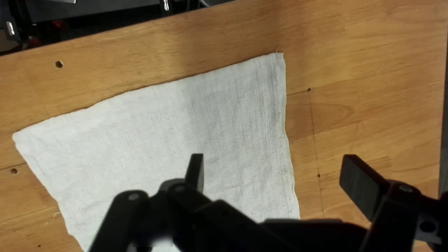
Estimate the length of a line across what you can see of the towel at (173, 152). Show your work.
Physical size ≈ 37.6 cm
Edges: (35, 175), (286, 135)
Size in pixels = sqrt((286 - 35)^2 + (175 - 135)^2) = 254 px
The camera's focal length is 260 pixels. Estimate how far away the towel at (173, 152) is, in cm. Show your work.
Distance from the camera = focal length * physical size / size in pixels = 260 * 37.6 / 254 = 38.5 cm
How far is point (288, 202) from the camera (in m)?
0.444
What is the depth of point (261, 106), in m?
0.381
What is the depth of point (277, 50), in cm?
35.8
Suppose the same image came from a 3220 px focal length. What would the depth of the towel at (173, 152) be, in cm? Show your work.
Distance from the camera = focal length * physical size / size in pixels = 3220 * 37.6 / 254 = 476.7 cm
